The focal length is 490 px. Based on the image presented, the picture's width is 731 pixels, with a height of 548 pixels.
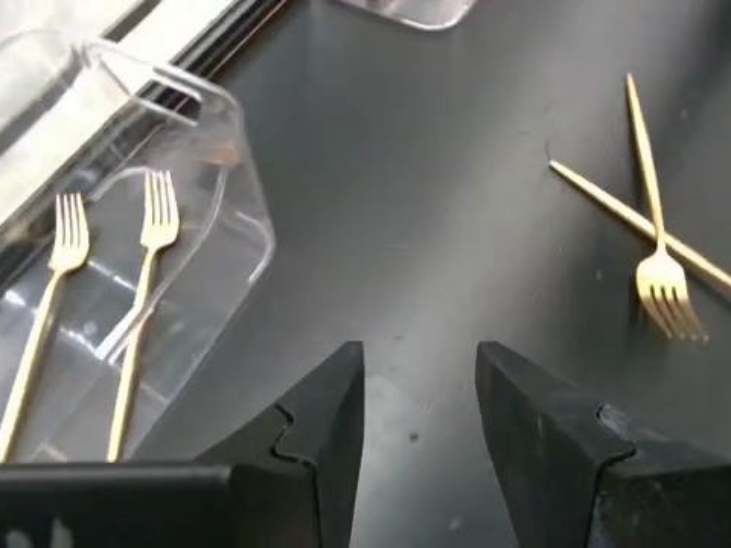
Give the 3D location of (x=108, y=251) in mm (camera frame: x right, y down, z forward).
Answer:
(-172, -15, 332)

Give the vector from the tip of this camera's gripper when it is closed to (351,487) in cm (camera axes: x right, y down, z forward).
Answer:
(-1.5, 1.7, -2.4)

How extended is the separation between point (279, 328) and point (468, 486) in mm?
139

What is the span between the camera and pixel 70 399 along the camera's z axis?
0.952 ft

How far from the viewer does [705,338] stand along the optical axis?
10.61 inches

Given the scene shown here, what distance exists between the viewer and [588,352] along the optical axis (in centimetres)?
27.4

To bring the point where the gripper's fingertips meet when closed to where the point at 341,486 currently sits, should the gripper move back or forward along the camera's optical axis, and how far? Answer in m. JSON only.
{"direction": "back", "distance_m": 0.033}

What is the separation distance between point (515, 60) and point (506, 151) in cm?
9.1

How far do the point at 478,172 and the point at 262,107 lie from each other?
0.575 ft

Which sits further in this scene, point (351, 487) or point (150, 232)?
point (150, 232)

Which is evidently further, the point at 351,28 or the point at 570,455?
the point at 351,28

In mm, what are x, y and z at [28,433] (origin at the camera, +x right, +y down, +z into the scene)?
(-194, 91, 284)

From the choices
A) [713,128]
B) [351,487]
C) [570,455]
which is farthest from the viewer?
[713,128]

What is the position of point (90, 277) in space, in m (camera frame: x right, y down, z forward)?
(-0.180, 0.003, 0.325)

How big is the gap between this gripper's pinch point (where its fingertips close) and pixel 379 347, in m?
0.181

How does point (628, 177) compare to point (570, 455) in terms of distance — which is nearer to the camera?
point (570, 455)

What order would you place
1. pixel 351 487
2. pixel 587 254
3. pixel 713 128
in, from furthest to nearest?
pixel 713 128 → pixel 587 254 → pixel 351 487

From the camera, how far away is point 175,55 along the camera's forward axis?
1.273ft

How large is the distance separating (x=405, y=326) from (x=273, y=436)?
231 mm

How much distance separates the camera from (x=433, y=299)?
0.298m

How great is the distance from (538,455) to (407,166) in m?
0.290

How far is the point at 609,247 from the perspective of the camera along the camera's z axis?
0.301 meters

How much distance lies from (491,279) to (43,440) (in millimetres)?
276

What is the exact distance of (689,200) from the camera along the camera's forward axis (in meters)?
0.310

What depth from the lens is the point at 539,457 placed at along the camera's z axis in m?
0.074

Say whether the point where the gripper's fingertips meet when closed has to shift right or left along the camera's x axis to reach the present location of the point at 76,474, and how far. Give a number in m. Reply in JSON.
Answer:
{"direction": "left", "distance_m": 0.033}

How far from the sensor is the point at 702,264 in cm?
28.5
